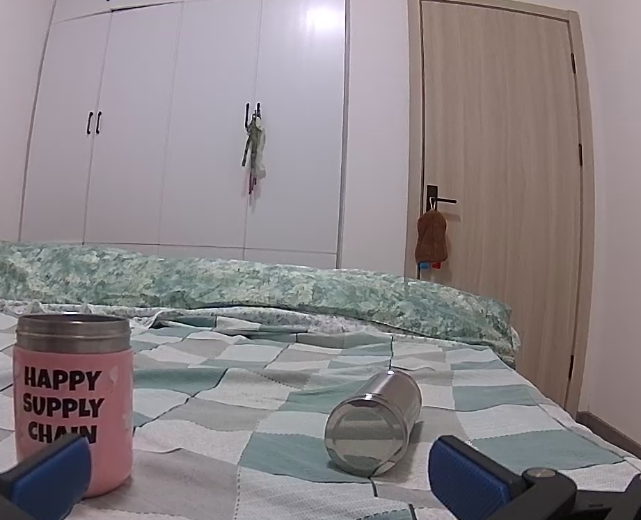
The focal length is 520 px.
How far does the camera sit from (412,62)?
2.368 metres

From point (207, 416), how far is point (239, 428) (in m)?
0.046

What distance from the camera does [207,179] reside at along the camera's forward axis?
2.423 m

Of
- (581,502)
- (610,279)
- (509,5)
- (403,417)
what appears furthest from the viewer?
(509,5)

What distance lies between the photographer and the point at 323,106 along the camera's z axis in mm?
2394

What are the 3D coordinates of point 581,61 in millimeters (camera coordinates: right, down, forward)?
(1359, -1047, 2298)

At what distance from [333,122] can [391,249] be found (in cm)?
64.9

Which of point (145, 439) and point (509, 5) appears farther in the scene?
point (509, 5)

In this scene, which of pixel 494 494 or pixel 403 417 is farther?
pixel 403 417

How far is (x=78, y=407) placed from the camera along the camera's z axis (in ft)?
0.898

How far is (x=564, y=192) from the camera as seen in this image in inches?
90.02

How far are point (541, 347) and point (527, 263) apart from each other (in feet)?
1.294

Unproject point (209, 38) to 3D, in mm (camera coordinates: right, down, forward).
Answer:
(-538, -1153, 2457)

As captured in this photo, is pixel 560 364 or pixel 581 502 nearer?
pixel 581 502

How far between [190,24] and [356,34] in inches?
33.82

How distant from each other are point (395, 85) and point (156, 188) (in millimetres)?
1257

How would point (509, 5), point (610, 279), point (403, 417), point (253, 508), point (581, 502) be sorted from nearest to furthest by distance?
point (581, 502)
point (253, 508)
point (403, 417)
point (610, 279)
point (509, 5)

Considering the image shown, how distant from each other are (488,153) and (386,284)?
1380mm

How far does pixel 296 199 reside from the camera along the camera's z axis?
7.822 feet

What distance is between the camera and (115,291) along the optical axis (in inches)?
48.95

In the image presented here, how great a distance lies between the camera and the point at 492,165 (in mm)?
2320

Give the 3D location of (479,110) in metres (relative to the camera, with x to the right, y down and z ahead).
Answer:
(0.768, -0.724, 2.335)

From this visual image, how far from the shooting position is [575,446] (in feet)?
1.240
